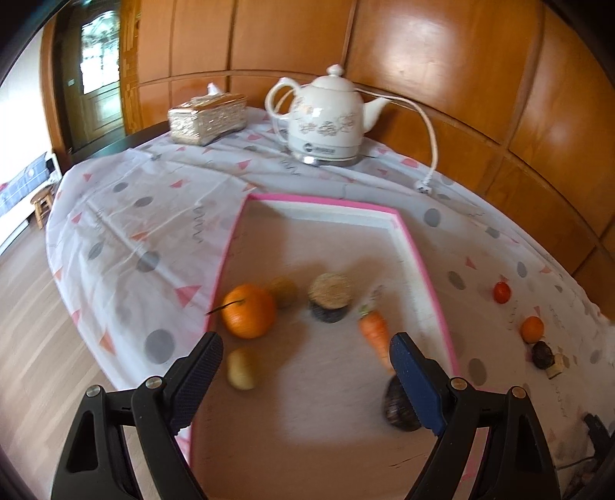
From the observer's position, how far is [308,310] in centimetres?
20.2

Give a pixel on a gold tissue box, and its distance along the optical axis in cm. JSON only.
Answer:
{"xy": [207, 119], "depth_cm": 41.1}

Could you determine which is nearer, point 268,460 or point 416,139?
point 268,460

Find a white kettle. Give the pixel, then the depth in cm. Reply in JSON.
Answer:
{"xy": [326, 123], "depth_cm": 34.9}

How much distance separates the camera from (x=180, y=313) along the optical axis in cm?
18.3

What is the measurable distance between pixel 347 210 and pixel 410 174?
261mm

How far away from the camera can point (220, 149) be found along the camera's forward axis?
0.421 m

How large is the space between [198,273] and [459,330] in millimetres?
276

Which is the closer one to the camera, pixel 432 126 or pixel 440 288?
pixel 440 288

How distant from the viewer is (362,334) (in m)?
0.192

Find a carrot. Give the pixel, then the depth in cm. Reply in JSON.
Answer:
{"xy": [374, 334], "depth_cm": 17.8}

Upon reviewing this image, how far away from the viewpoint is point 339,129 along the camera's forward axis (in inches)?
14.02

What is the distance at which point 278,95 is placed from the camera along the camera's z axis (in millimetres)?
470

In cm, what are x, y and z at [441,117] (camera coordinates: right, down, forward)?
(28.3, -31.5, 35.9)

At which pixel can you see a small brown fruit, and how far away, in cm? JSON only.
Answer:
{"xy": [283, 291], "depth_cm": 18.9}

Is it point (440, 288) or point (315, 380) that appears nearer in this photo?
point (315, 380)

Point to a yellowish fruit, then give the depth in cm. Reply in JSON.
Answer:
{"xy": [241, 368], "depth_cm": 13.9}

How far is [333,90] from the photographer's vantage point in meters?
0.325

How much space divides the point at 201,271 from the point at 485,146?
556 mm

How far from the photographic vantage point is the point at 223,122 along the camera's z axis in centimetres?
45.4

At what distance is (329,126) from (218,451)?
447mm

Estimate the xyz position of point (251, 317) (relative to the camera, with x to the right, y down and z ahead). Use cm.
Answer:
(-3.7, 3.5, 15.9)

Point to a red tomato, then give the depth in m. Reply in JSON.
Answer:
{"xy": [501, 292], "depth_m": 0.238}
